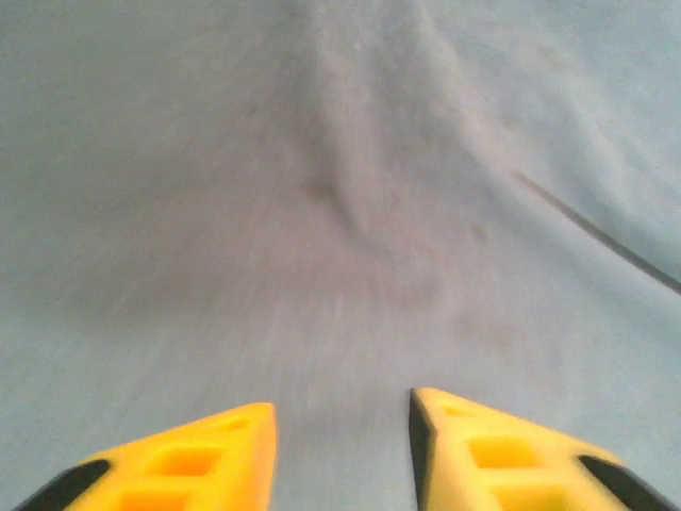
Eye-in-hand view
- lens-to-point at column 76, row 101 distance (cm): 11.3
- lens-to-point at column 454, row 172 distance (cm): 16.2
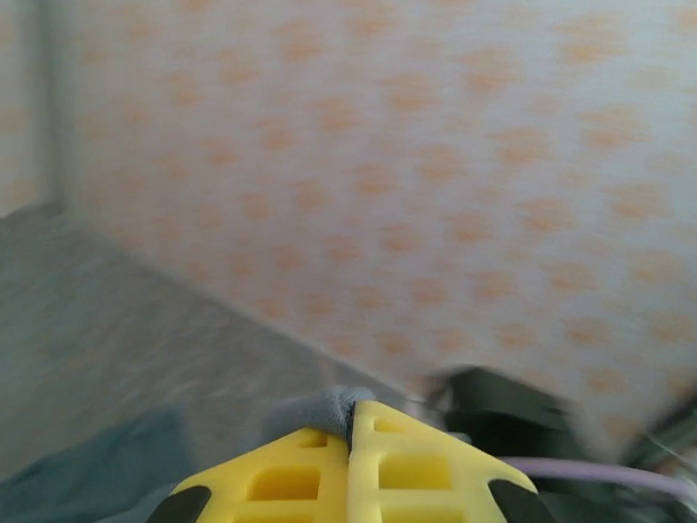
- lens-to-point at column 357, row 90 distance (cm): 54.6
- lens-to-point at column 660, row 43 distance (cm): 43.0
